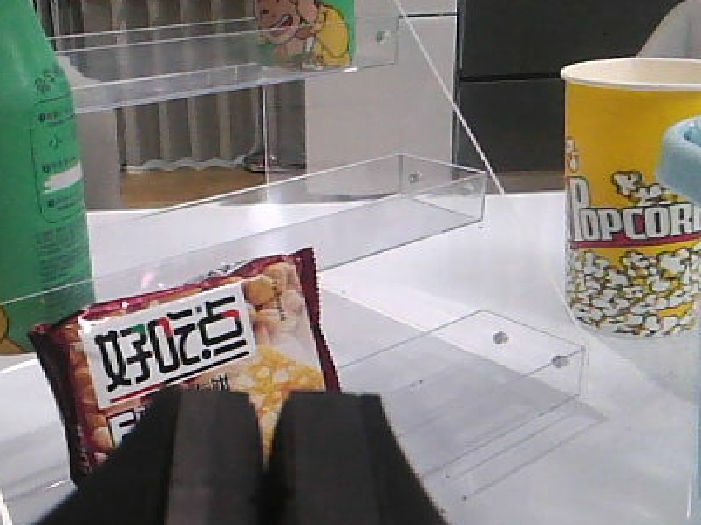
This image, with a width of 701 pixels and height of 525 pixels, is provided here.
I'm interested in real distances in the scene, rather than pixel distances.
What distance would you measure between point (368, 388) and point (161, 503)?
1.551ft

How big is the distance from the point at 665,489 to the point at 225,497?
1.355 feet

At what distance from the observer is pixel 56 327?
340 millimetres

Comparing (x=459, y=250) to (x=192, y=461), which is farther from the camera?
(x=459, y=250)

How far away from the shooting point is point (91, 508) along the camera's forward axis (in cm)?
8.1

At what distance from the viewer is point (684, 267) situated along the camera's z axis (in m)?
0.595

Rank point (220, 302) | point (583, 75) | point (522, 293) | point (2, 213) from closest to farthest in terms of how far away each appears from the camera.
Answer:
point (2, 213) → point (220, 302) → point (583, 75) → point (522, 293)

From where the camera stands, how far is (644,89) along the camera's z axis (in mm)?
547

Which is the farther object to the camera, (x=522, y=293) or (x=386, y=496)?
(x=522, y=293)

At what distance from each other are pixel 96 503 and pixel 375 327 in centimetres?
55.9

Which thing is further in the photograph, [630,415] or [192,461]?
[630,415]

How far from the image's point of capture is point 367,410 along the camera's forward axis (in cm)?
10.9

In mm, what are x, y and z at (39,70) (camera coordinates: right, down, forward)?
(-128, -79, 344)

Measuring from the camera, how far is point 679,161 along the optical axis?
35.5 cm

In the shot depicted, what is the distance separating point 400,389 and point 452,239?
0.302 metres

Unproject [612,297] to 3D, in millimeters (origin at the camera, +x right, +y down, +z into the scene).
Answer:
(180, 24, 612)

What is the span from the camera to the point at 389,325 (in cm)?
64.2

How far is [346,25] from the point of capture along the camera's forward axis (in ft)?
1.762

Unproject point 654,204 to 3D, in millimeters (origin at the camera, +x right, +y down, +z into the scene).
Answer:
(195, -37, 575)

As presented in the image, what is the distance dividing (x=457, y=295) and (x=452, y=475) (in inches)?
9.84

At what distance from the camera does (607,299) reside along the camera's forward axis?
2.020 ft

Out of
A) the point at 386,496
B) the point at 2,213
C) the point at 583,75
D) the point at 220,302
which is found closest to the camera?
the point at 386,496
